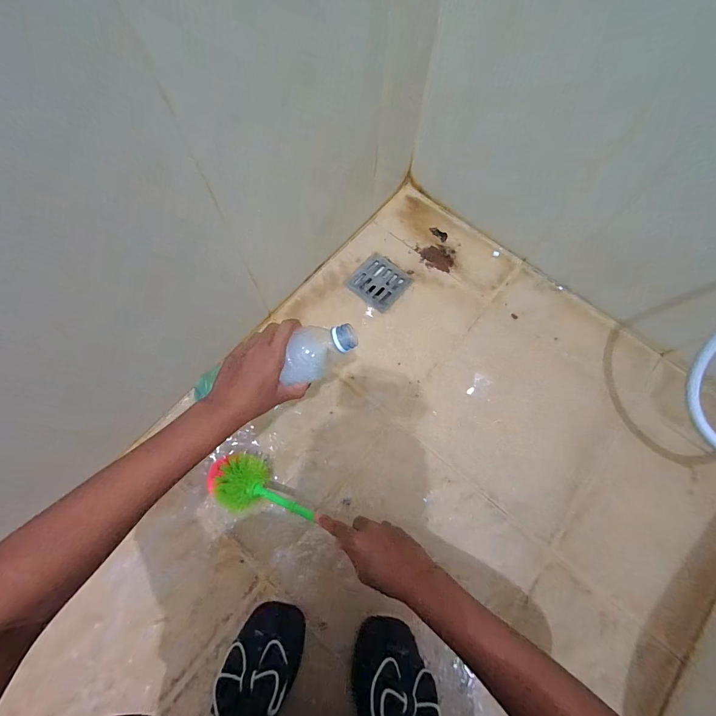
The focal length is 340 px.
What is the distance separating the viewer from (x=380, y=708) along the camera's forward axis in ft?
1.26

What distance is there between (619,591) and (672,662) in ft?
0.31

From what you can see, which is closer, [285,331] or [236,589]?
[285,331]

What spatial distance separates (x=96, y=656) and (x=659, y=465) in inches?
34.10

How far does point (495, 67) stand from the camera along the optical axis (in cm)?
51.7

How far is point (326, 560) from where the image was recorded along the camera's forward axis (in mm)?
504

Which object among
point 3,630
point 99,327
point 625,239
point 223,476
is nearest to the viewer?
point 3,630

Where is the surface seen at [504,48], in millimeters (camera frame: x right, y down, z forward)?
(214, -453, 497)

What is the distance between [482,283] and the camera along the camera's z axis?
26.15 inches

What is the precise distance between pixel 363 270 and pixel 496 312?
0.27 m

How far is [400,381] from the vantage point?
0.59 metres

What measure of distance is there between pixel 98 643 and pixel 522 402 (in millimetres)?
716

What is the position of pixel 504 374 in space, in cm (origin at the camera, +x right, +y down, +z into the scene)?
(26.1, 3.0, 60.5)

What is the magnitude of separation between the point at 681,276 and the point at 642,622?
1.632 ft

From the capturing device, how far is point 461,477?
0.54m

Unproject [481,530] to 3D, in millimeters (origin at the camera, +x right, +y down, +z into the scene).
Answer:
(187, 262, 517)

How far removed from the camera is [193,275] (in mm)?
403

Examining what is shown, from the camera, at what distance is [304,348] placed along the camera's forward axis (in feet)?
1.25

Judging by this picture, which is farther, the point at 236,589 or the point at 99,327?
the point at 236,589

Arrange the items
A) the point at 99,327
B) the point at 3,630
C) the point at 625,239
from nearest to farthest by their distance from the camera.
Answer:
the point at 3,630 < the point at 99,327 < the point at 625,239

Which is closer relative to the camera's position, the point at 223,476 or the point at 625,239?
the point at 223,476

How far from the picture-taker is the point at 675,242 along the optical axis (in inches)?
18.96

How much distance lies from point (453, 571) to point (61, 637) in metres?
0.54
